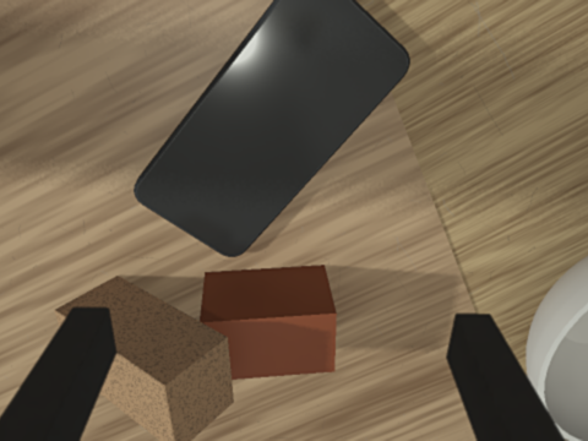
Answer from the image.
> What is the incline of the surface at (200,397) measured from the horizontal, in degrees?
47°
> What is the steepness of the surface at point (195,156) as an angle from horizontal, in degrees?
0°
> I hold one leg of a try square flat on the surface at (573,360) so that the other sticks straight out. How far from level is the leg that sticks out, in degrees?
51°
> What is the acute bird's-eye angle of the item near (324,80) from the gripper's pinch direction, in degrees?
51°
